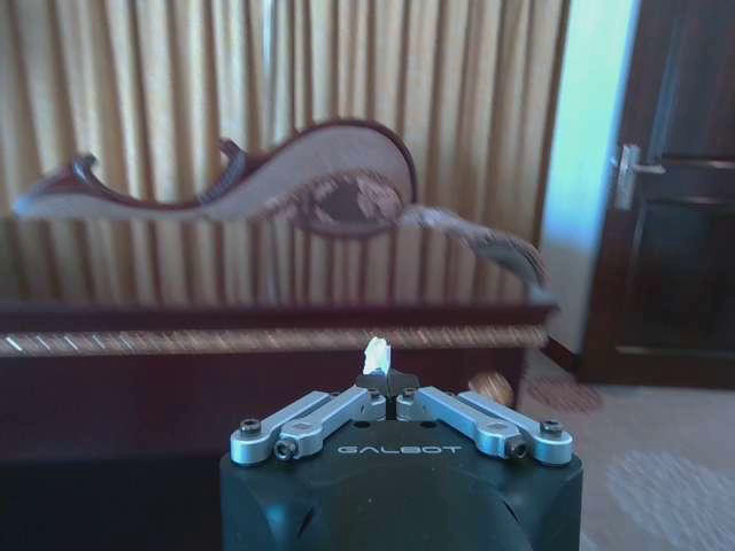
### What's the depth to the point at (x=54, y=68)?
7.1 ft

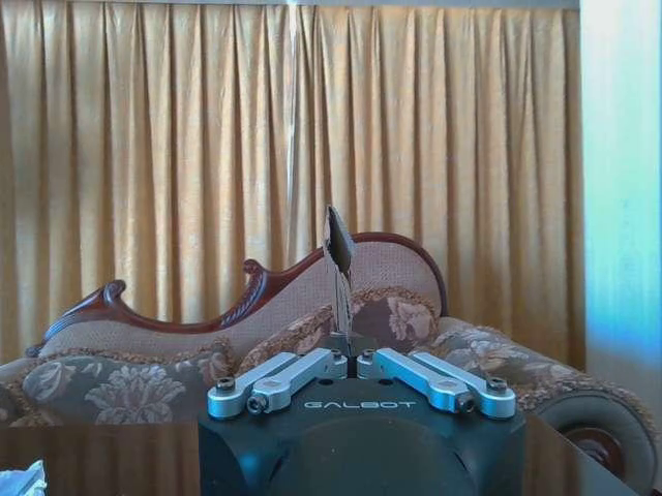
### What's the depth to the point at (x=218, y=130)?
7.2 ft

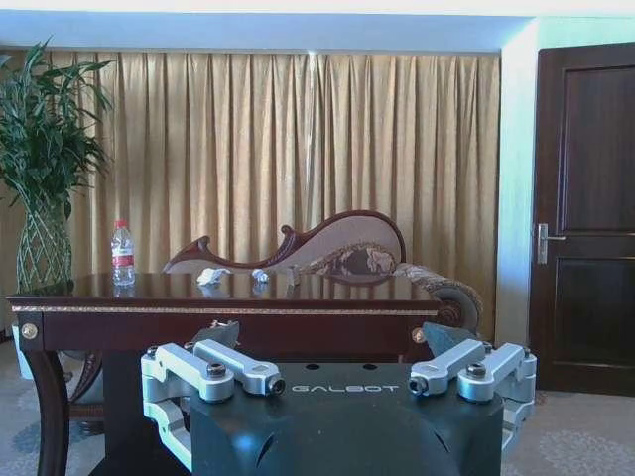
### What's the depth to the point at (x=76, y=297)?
3.5 ft

